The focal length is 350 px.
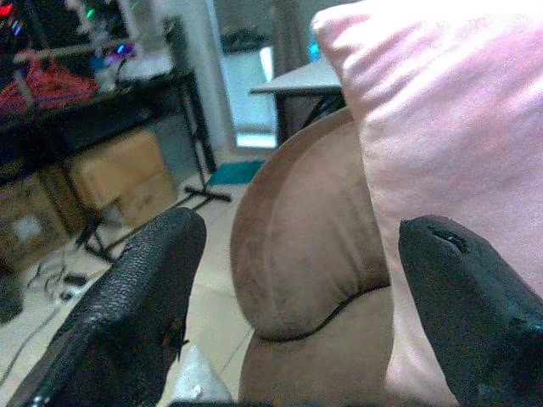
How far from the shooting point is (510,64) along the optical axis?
0.184m

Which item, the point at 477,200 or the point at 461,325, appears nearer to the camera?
the point at 461,325

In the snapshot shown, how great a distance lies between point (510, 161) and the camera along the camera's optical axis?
7.75 inches

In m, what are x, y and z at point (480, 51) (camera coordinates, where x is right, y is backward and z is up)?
(0.110, -0.187, 0.082)

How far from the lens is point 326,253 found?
628mm

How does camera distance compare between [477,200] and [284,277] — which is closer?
[477,200]

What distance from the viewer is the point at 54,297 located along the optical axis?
1.407m

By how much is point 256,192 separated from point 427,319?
0.520 metres

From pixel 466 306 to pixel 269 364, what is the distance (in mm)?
581

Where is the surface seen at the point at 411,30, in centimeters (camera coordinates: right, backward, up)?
(8.0, -20.5, 10.2)

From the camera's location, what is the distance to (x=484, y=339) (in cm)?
6.6

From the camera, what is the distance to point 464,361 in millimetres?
73

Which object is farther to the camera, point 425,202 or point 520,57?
point 425,202

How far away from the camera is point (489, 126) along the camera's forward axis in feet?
0.638

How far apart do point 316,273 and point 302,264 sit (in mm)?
39

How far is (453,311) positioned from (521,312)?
0.054 ft

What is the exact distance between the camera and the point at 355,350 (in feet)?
1.874

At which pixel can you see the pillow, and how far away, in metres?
(458, 127), 0.200 metres
